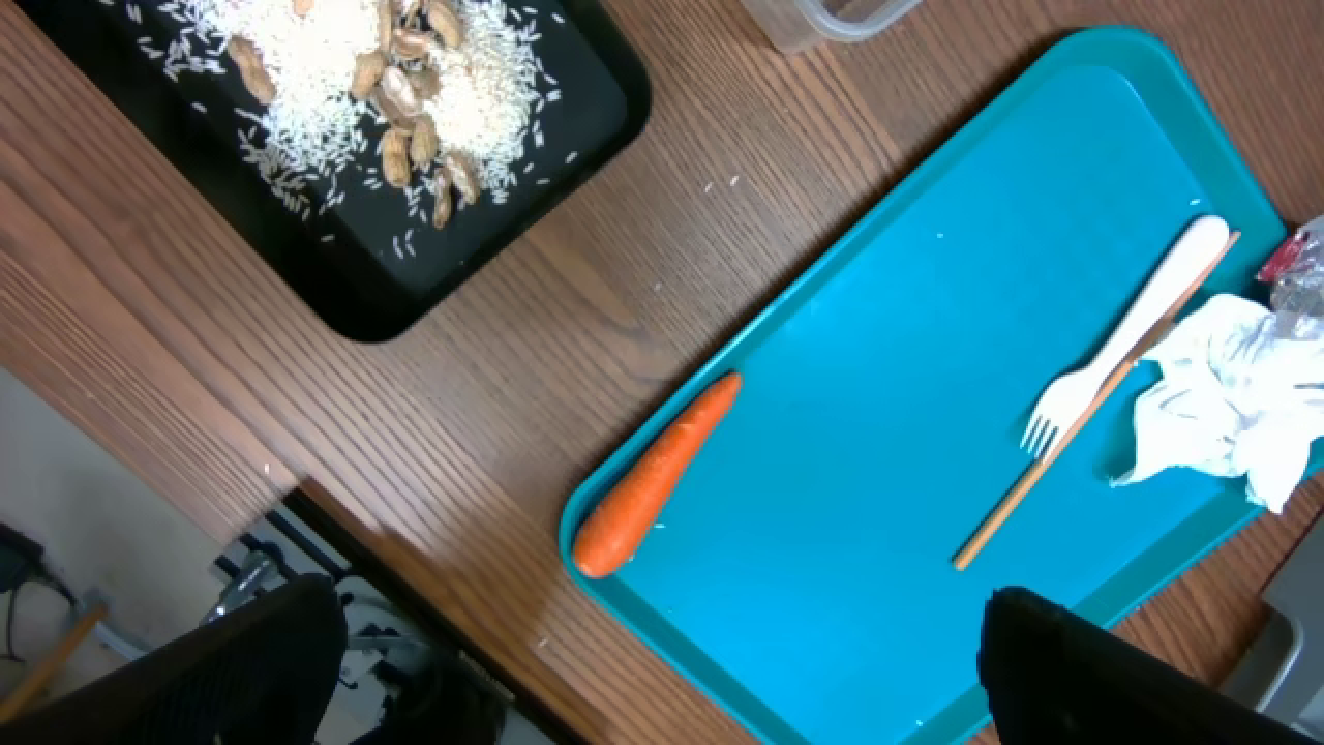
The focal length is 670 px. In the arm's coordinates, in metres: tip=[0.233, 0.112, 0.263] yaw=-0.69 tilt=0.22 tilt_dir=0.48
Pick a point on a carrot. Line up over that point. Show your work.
Carrot: pixel (613, 530)
Spot straight below the gripper: (619, 309)
Gap right in the image ≈ -0.004 m
Gap up in the image ≈ -0.115 m
Image right, in the arm's axes = (cos(yaw), sin(yaw)) = (cos(-0.69), sin(-0.69)) = (0.771, -0.637)
Image up, in the arm's axes = (-sin(yaw), cos(yaw)) = (0.637, 0.771)
Move = gap right * image right + gap up * image up = -0.004 * (0.771, -0.637) + (-0.115) * (0.637, 0.771) = (-0.076, -0.086) m
Goal = tip + move = (0.233, 0.112) + (-0.076, -0.086) = (0.157, 0.026) m
Length of the move = sqrt((-0.076)^2 + (-0.086)^2) = 0.115 m
Lined up to begin with (within 0.02 m)? 0.115 >= 0.02, so no
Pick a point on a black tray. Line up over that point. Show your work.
Black tray: pixel (369, 288)
Spot straight below the gripper: (619, 309)
Gap right in the image ≈ -0.127 m
Gap up in the image ≈ 0.011 m
Image right, in the arm's axes = (cos(yaw), sin(yaw)) = (cos(-0.69), sin(-0.69)) = (0.771, -0.637)
Image up, in the arm's axes = (-sin(yaw), cos(yaw)) = (0.637, 0.771)
Move = gap right * image right + gap up * image up = -0.127 * (0.771, -0.637) + 0.011 * (0.637, 0.771) = (-0.091, 0.089) m
Goal = tip + move = (0.233, 0.112) + (-0.091, 0.089) = (0.142, 0.201) m
Length of the move = sqrt((-0.091)^2 + 0.089^2) = 0.127 m
Lined up to begin with (within 0.02 m)? 0.127 >= 0.02, so no
